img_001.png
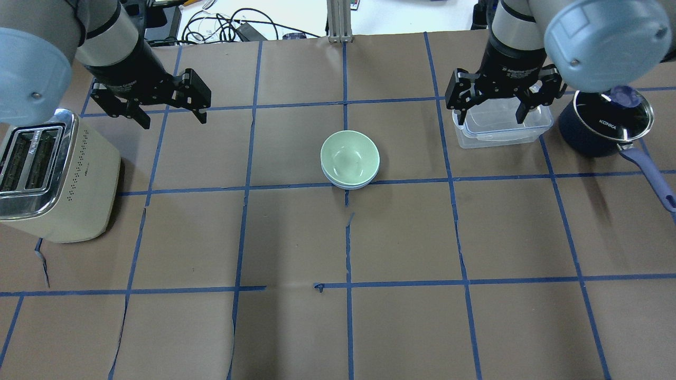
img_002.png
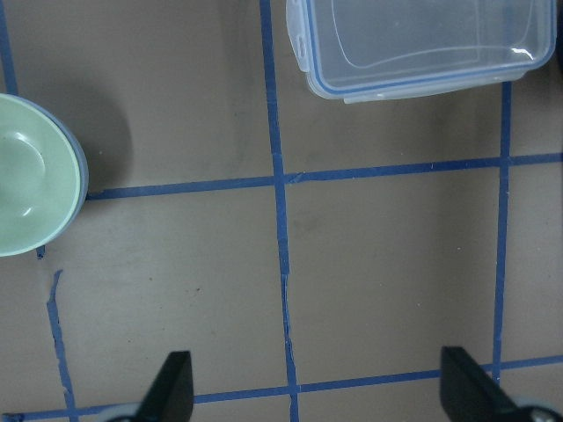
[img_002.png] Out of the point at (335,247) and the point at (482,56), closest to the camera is the point at (482,56).
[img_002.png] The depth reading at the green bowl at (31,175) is 391 millimetres.
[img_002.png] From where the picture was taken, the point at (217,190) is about 415 millimetres away.
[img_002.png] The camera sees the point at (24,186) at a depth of 394 millimetres.
